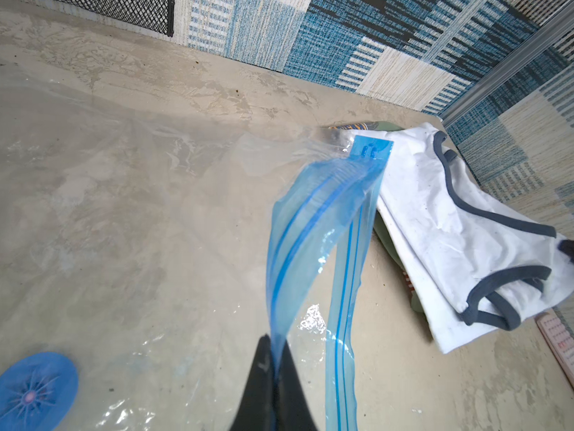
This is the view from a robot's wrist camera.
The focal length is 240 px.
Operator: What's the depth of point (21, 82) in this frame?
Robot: roughly 25.9 centimetres
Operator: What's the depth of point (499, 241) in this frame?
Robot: roughly 40.1 centimetres
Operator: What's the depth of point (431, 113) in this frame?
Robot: roughly 73.4 centimetres
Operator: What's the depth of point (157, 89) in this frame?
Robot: roughly 33.8 centimetres
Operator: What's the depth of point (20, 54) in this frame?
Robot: roughly 27.2 centimetres
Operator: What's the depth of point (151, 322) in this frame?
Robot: roughly 22.1 centimetres
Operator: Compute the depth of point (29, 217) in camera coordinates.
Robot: roughly 21.2 centimetres
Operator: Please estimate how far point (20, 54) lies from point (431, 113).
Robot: roughly 89.2 centimetres
